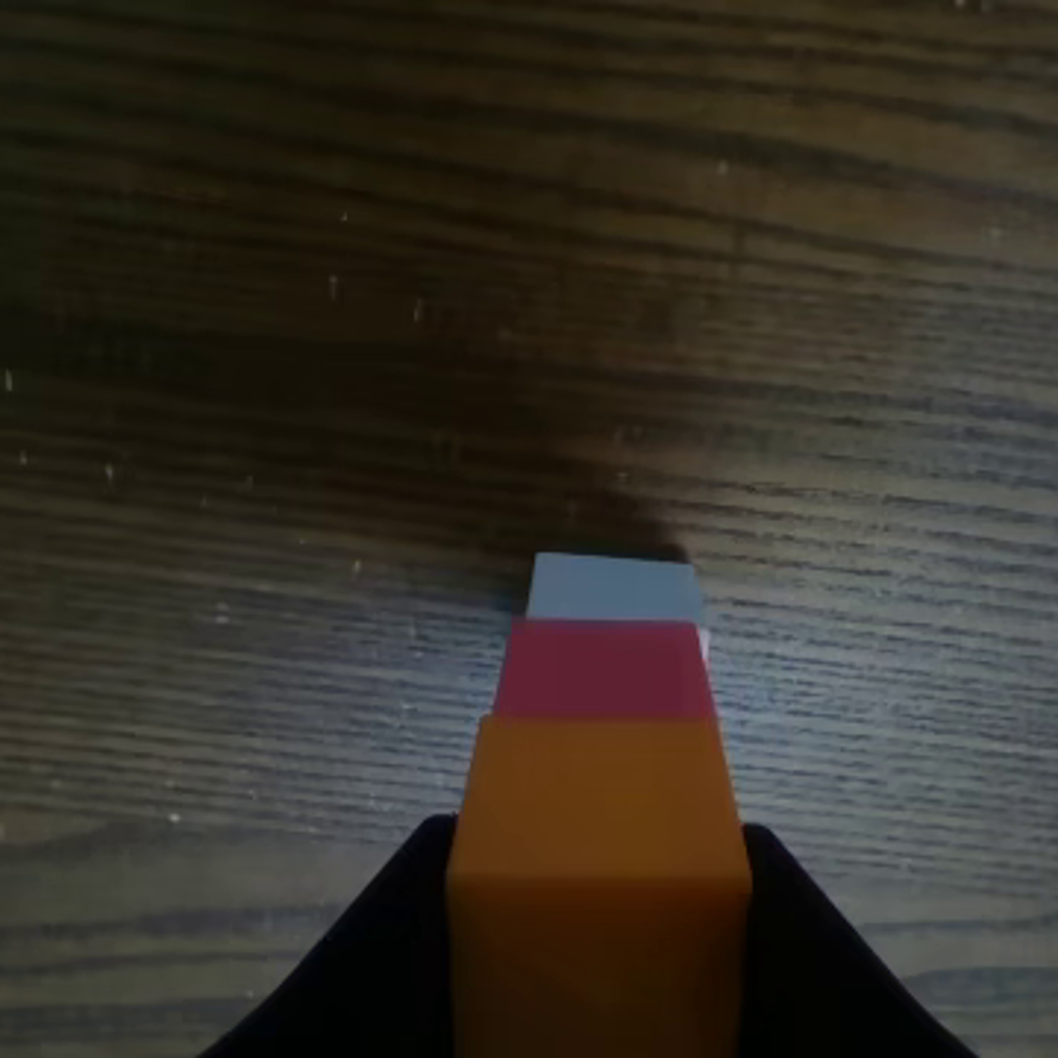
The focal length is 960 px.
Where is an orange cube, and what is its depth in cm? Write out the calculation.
Pixel: (595, 862)
Endpoints: (448, 887), (747, 887)
Size in pixels = 747 - 448 = 299 px
True size ≈ 2.5 cm
Depth = focal length * true size / size in pixels = 960 * 2.5 / 299 = 8.0 cm
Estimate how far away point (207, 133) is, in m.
0.137
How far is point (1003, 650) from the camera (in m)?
0.161
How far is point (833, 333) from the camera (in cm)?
14.5
